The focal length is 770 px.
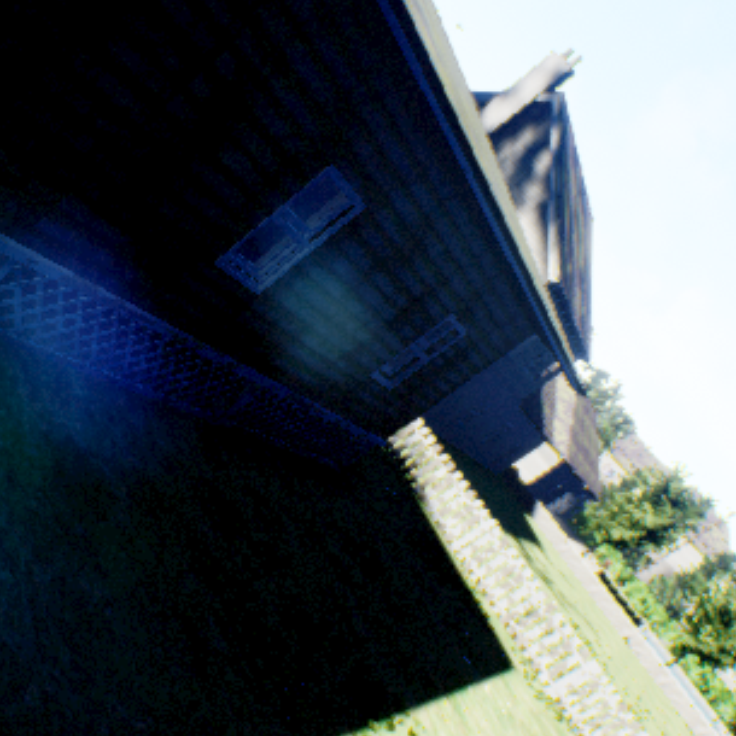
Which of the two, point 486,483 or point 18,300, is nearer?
point 18,300

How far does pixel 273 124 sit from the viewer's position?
6.85 meters

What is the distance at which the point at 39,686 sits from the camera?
4.87 meters

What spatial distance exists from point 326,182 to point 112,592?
41.1 feet

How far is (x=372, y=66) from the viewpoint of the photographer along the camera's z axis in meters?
7.00

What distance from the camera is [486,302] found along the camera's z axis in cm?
1276

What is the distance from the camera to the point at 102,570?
20.7 ft

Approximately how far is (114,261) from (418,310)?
18.1ft

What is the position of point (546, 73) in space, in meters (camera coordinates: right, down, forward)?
(6.17, -10.59, 28.80)

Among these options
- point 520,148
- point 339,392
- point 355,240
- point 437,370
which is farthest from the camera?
point 520,148

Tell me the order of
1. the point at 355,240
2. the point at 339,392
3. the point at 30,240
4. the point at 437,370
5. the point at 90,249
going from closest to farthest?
the point at 30,240
the point at 90,249
the point at 355,240
the point at 339,392
the point at 437,370

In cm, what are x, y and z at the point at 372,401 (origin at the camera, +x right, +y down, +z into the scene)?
(1, 55, 1353)

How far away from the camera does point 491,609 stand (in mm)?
19610

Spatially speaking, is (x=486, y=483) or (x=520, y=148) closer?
(x=520, y=148)

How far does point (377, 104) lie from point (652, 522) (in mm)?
43097

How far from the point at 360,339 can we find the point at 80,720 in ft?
23.3

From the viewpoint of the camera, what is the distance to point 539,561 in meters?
35.6

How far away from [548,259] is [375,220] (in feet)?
63.1

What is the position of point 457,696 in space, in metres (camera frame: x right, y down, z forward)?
(1.26, 5.02, 12.79)

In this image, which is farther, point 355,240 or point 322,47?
point 355,240

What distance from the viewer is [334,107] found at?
7.13 m

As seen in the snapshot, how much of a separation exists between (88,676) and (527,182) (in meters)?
26.0

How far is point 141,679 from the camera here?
589cm
